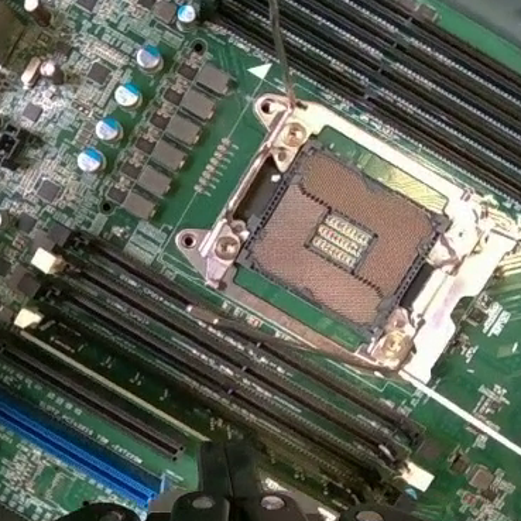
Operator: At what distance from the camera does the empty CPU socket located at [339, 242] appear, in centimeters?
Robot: 20 cm.
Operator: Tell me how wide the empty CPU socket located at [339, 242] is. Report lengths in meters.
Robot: 0.06 m.
